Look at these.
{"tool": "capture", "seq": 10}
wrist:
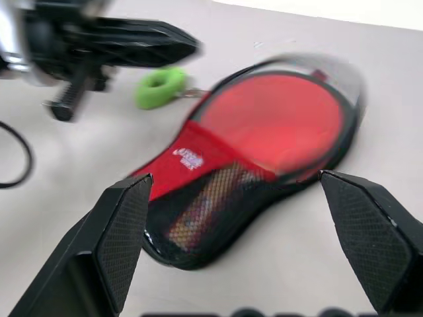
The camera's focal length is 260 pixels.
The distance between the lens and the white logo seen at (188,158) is 9.3 inches.
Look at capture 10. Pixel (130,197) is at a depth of 3.2 inches.
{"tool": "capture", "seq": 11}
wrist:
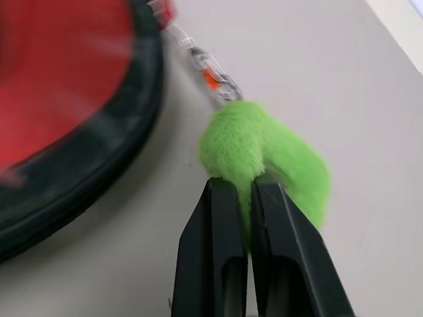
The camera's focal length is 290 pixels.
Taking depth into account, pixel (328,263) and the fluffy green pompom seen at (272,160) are 1.7 inches apart.
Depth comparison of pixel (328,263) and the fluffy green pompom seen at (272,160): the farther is the fluffy green pompom seen at (272,160).
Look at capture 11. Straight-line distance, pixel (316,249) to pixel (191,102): 3.5 inches.
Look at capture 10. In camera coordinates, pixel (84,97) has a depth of 7.3 inches.
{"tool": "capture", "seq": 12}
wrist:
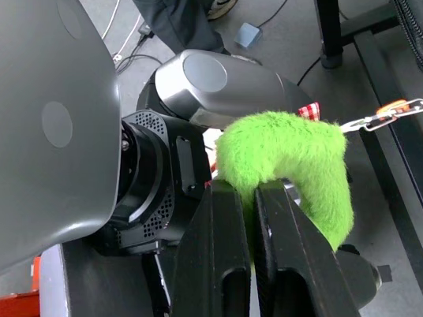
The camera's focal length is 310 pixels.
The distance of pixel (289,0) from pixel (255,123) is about 42.7 inches.
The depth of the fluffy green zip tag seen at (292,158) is 3.9 inches.
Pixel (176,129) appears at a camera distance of 7.9 inches.
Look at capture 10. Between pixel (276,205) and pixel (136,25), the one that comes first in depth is pixel (136,25).
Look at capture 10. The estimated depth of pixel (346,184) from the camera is 3.4 inches.
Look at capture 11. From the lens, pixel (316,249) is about 2.6 inches away.
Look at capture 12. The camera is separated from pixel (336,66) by 34.4 inches.
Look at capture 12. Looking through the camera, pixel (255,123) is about 3.9 inches away.
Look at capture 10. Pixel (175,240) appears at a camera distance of 7.6 inches.
